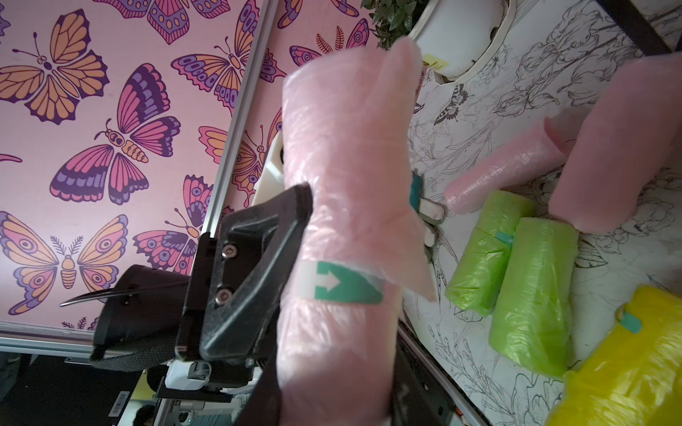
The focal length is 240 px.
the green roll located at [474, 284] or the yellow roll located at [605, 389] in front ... yellow roll
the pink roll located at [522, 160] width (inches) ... 1.8
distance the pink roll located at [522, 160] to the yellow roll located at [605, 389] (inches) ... 7.9
